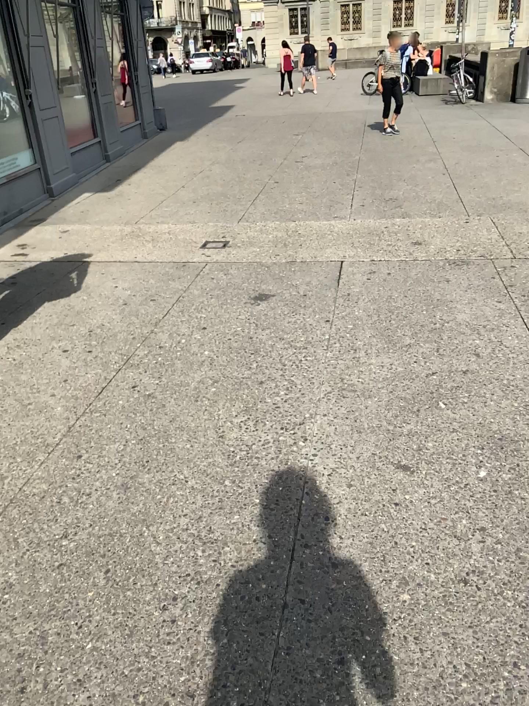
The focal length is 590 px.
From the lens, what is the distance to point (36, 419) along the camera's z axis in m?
2.76

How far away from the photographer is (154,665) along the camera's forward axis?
1.61 metres

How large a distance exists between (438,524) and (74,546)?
125cm

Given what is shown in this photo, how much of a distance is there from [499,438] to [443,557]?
0.73 meters

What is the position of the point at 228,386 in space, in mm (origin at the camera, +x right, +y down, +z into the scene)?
(-173, 204, 2941)

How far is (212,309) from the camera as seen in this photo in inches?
152

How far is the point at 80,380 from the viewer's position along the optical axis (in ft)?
10.1

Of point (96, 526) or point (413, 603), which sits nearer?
point (413, 603)

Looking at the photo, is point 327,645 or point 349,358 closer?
point 327,645

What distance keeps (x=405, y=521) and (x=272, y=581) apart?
20.7 inches

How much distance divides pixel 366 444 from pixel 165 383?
1.10m

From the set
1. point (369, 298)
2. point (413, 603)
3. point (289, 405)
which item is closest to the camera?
point (413, 603)

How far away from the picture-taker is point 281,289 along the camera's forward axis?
410cm

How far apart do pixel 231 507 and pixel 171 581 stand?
1.24ft

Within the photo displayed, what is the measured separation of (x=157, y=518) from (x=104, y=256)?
10.9ft

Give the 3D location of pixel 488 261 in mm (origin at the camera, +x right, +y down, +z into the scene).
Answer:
(1646, -611, 4316)

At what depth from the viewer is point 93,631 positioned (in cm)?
171

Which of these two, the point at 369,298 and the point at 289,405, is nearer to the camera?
the point at 289,405

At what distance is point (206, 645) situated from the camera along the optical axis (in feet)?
5.42

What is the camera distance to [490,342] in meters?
3.20

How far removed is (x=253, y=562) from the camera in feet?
6.27

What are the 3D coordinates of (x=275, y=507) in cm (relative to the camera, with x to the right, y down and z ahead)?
(4, 59, 214)

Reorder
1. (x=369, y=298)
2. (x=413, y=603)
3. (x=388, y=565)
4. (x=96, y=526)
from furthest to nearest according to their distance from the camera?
(x=369, y=298)
(x=96, y=526)
(x=388, y=565)
(x=413, y=603)
